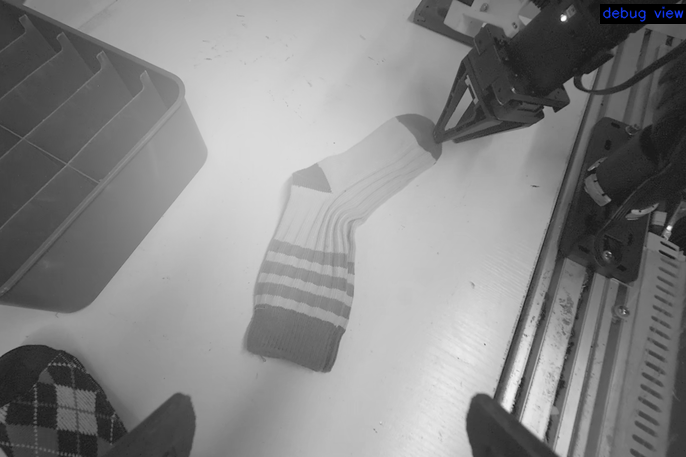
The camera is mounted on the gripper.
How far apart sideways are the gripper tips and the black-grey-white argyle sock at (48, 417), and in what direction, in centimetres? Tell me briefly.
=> Looks like 23.4 centimetres left.
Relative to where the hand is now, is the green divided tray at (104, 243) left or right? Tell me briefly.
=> Left for the green divided tray at (104, 243).
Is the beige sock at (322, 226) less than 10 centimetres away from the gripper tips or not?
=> Nope.
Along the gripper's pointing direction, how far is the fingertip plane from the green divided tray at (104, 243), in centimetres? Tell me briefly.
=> Something like 17.5 centimetres.
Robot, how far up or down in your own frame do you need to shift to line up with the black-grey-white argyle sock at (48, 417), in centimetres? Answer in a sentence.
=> That's 13.2 centimetres down, gripper frame.
